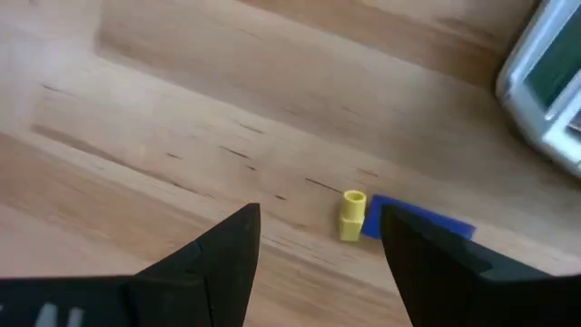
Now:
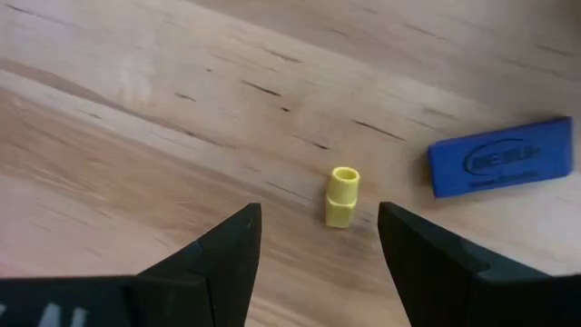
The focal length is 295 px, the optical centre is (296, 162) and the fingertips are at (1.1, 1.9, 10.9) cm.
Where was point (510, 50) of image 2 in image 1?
[424, 129]
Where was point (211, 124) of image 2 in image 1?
[194, 178]
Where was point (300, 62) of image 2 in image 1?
[264, 133]
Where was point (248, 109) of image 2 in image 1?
[223, 167]
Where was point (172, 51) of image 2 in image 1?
[165, 122]
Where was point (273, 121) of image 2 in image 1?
[243, 177]
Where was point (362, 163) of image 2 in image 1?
[312, 210]
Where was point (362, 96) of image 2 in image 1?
[311, 160]
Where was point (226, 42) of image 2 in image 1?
[208, 116]
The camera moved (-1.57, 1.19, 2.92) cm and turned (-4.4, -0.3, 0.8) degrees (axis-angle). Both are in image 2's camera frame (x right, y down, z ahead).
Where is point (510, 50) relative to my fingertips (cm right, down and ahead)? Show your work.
Match in image 1: (424, 129)
Lens distortion: small
Corrected for the turn = (424, 129) rotated by (4.4, 0.3, -0.8) degrees = (427, 104)
Disparity in x = 427 − 510 = -83 px
Pixels from centre = 427 − 296 = 131 px
Depth = (focal length × move right − pixels from centre × move ahead) / disparity = (295 × (-1.57) − 131 × 2.92) / (-83) = (-463.15 − 382.52) / (-83) = -845.67 / (-83) = 10.2 cm
Right of the camera = (x − centre x) × depth / focal length = (510 − 296) × 10.2 / 295 = 7.4 cm
Down from the camera = (y − centre y) × depth / focal length = (50 − 162) × 10.2 / 295 = -3.9 cm
From the fingertips = (right, down, depth) − fingertips = (7.4, -3.9, 10.2) − (1.1, 1.9, 10.9) = (6.3, -5.8, -0.7) cm
Would closing now pinch that exact spot? no
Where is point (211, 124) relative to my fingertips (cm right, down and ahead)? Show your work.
Match in image 1: (194, 178)
Lens distortion: small
Corrected for the turn = (194, 178) rotated by (4.4, 0.3, -0.8) degrees = (196, 157)
Disparity in y = 157 − 124 = 33 px
Pixels from centre = 157 − 162 = -5 px
Depth = (focal length × move down − pixels from centre × move ahead) / disparity = (295 × 1.19 − (-5) × 2.92) / 33 = (351.05 − (-14.6)) / 33 = 365.65 / 33 = 11.1 cm
Right of the camera = (x − centre x) × depth / focal length = (211 − 296) × 11.1 / 295 = -3.2 cm
Down from the camera = (y − centre y) × depth / focal length = (124 − 162) × 11.1 / 295 = -1.4 cm
From the fingertips = (right, down, depth) − fingertips = (-3.2, -1.4, 11.1) − (1.1, 1.9, 10.9) = (-4.3, -3.3, 0.2) cm
Would closing now pinch that exact spot? no
